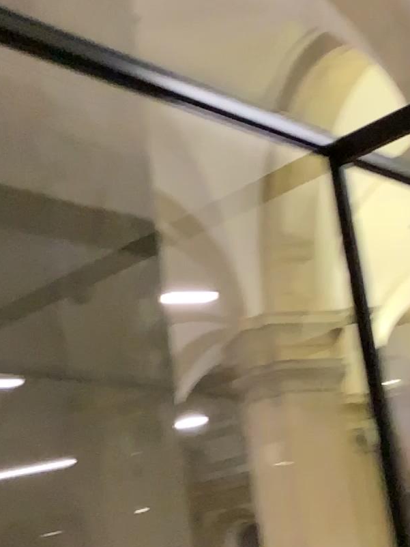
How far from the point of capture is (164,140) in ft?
11.4

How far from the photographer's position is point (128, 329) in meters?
3.18

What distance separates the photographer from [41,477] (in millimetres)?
2790

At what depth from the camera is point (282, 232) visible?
353 centimetres

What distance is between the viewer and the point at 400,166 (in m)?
3.81

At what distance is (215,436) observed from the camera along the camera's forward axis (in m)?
3.18

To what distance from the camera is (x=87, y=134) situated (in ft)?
10.8
